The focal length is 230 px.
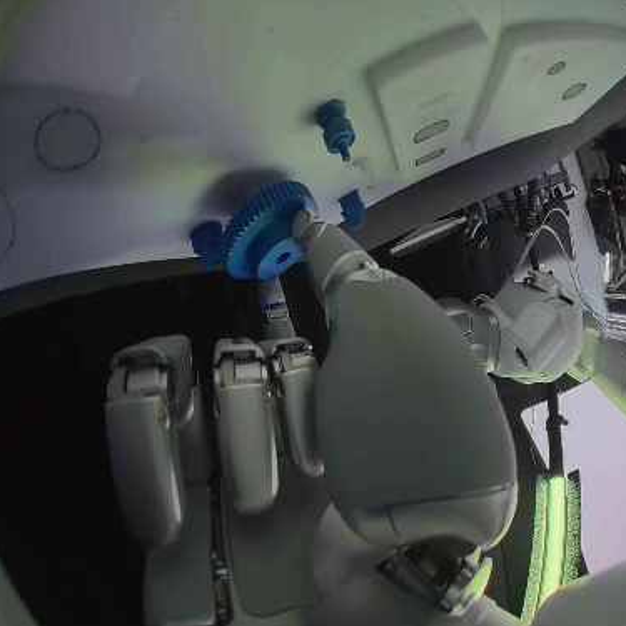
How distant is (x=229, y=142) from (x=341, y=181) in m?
0.098

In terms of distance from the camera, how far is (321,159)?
122 millimetres

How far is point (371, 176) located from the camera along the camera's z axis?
0.458 feet

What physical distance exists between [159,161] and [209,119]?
0.98 inches

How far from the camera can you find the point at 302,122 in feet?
0.288

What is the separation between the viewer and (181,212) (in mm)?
110

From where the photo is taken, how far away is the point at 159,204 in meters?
0.093

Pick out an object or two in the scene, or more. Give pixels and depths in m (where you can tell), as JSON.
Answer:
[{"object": "blue peg", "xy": [333, 126], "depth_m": 0.084}, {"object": "gear", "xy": [261, 232]}]

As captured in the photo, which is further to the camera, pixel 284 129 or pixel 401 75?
pixel 284 129

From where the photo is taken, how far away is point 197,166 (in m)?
0.085

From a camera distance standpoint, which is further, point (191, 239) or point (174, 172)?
point (191, 239)

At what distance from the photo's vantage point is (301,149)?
106mm

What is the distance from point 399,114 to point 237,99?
0.074m

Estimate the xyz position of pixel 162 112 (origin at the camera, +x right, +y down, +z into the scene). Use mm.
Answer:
(-50, -51, 53)

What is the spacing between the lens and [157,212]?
0.098 metres

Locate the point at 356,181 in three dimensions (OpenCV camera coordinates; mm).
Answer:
(33, -85, 165)

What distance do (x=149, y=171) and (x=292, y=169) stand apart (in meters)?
0.077

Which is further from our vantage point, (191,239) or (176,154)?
(191,239)
